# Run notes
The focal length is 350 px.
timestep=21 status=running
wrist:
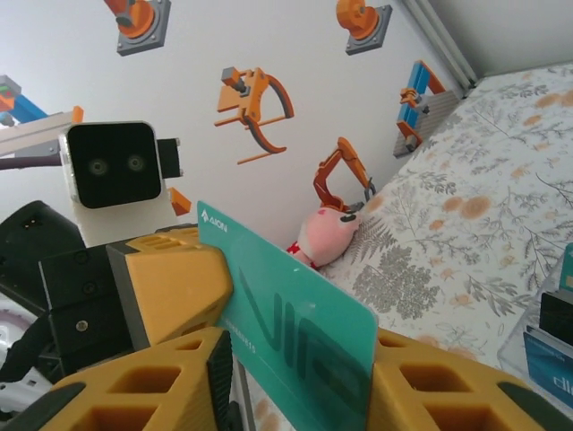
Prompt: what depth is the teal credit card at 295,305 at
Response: around 0.090 metres

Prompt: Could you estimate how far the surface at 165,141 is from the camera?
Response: around 0.196 metres

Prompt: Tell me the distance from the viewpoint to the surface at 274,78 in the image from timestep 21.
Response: around 0.672 metres

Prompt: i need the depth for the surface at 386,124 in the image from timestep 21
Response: around 0.752 metres

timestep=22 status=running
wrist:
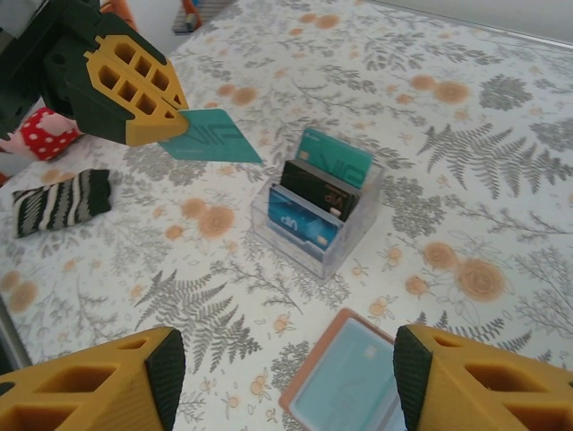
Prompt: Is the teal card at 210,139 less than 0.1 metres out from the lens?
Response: no

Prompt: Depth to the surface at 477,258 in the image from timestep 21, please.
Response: around 0.412 metres

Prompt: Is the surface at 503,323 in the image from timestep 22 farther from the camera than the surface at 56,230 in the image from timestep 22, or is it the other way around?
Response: the surface at 56,230 in the image from timestep 22

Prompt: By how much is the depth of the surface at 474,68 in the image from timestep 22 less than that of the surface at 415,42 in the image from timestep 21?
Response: 0.261 metres

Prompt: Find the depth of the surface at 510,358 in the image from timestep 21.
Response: around 0.312 metres

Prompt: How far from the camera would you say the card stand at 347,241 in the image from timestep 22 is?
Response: around 0.352 metres

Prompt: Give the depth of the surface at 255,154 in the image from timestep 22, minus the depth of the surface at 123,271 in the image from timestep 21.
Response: 0.100 metres

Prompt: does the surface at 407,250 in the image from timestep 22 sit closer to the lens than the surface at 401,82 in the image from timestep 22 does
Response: yes

